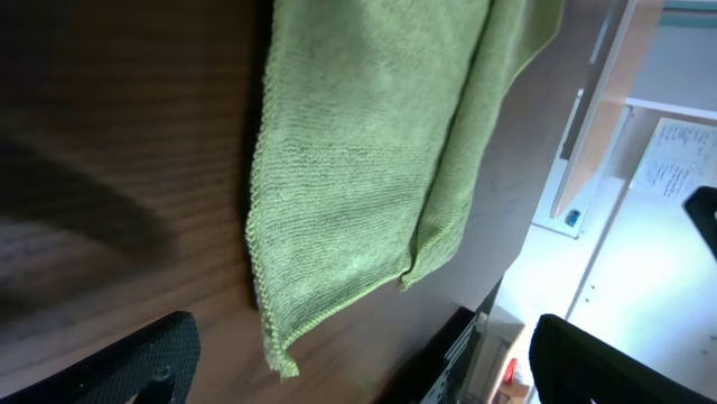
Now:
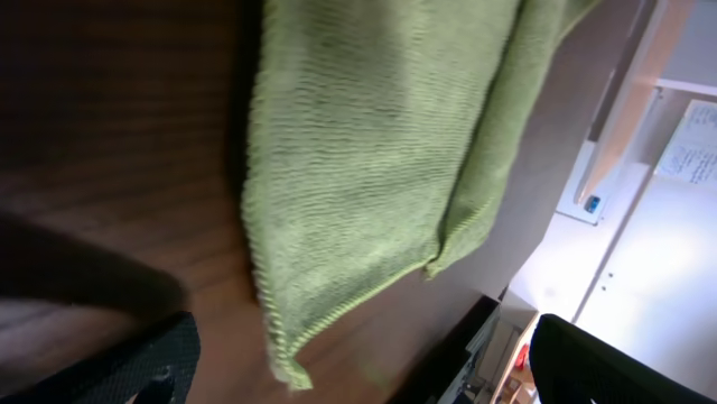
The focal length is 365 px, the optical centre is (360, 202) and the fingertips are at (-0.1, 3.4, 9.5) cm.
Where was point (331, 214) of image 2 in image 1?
[314, 234]
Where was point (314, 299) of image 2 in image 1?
[300, 305]
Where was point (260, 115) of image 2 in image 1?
[259, 163]
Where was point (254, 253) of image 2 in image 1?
[254, 265]
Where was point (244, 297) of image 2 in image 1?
[243, 303]
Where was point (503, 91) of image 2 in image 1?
[461, 126]
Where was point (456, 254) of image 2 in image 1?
[427, 267]
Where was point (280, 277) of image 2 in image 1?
[273, 286]
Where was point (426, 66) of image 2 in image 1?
[391, 113]
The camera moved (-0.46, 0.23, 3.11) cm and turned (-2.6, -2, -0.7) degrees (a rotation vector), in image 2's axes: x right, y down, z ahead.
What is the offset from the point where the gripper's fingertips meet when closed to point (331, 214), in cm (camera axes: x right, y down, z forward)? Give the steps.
Match in image 1: (314, 234)
Lens distortion: small
Without the rotation = (314, 234) rotated by (2.6, 2, 0.7) degrees = (327, 217)
Parallax in x = 327 - 331 = -4 px, too small to triangulate
Depth by eye ≈ 13.0 cm
Right of the camera = (x - centre x) · depth / focal length = (331 - 360) · 13.0 / 365 = -1.0 cm
Down from the camera = (y - centre y) · depth / focal length = (214 - 202) · 13.0 / 365 = 0.4 cm
Offset = (right, down, depth) - fingertips = (-1.0, 0.4, 13.0) - (-0.1, 3.4, 9.5) = (-0.9, -3.0, 3.5) cm
Between the fingers? no
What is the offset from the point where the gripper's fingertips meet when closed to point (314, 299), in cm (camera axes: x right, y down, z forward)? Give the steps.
Match in image 1: (300, 305)
Lens distortion: small
Without the rotation = (300, 305) rotated by (2.6, 2, 0.7) degrees = (313, 286)
Parallax in y = 286 - 299 = -13 px
Pixels from centre = 286 - 202 = 84 px
Depth = (focal length · move down - pixels from centre · move ahead) / parallax = (365 · 0.23 - 84 · 3.11) / (-13) = (83.95 - 261.24) / (-13) = -177.29 / (-13) = 13.6 cm
Right of the camera = (x - centre x) · depth / focal length = (314 - 360) · 13.6 / 365 = -1.7 cm
Down from the camera = (y - centre y) · depth / focal length = (299 - 202) · 13.6 / 365 = 3.6 cm
Offset = (right, down, depth) - fingertips = (-1.7, 3.6, 13.6) - (-0.1, 3.4, 9.5) = (-1.6, 0.2, 4.1) cm
Between the fingers? no
